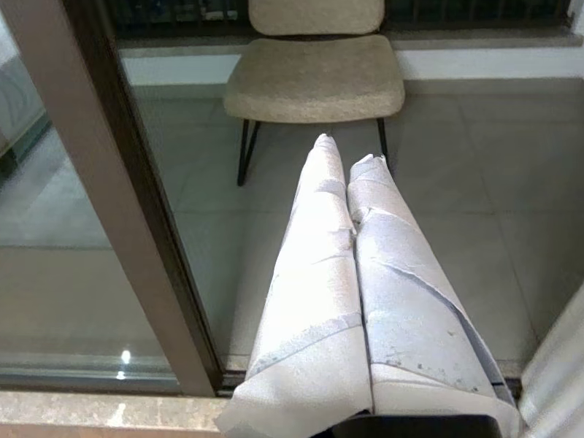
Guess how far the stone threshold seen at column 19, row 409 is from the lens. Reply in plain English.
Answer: That's 118.5 cm.
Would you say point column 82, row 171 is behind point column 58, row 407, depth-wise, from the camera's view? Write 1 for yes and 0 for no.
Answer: 0
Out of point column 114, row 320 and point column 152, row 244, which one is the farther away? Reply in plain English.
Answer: Farther: point column 114, row 320
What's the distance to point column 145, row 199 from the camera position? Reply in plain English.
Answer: 75.0 cm, roughly.
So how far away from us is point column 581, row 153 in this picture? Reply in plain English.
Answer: Its depth is about 174.7 cm.
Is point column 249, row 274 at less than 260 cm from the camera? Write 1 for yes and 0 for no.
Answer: 1
